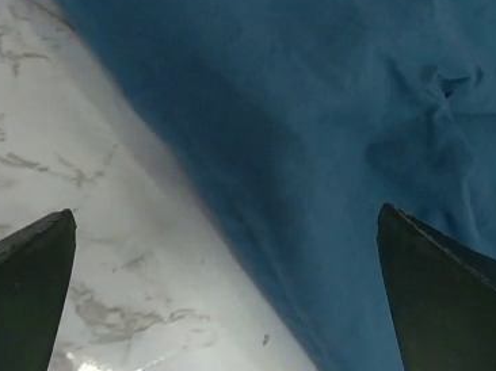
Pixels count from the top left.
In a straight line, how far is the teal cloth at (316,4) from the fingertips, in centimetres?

It's 8.5 cm.

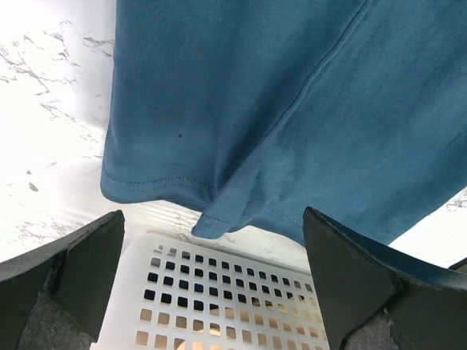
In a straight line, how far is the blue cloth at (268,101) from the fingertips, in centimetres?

It's 6.2 cm.

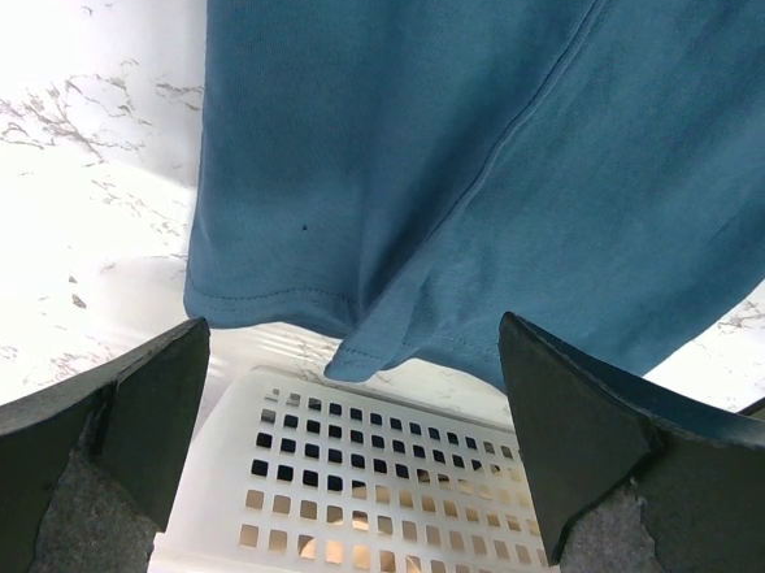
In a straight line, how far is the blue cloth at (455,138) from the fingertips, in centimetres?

It's 6.6 cm.

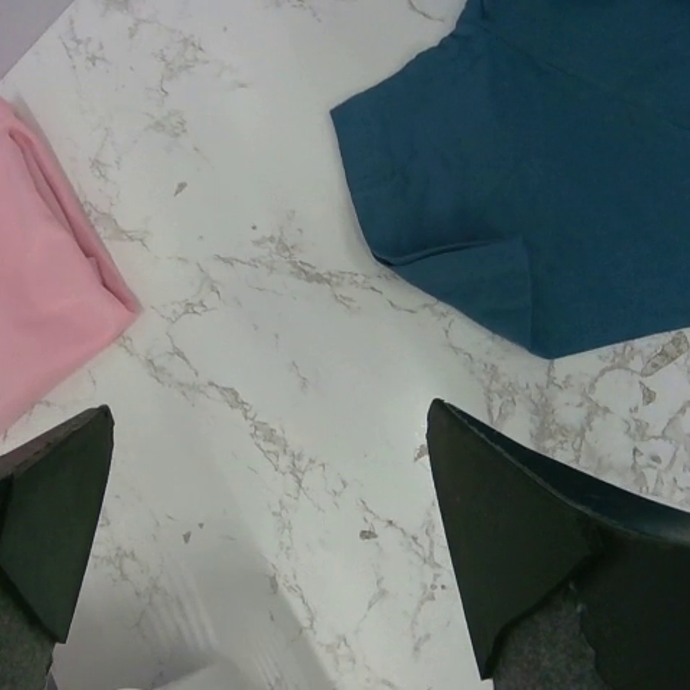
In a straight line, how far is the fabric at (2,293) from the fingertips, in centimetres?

It's 32.9 cm.

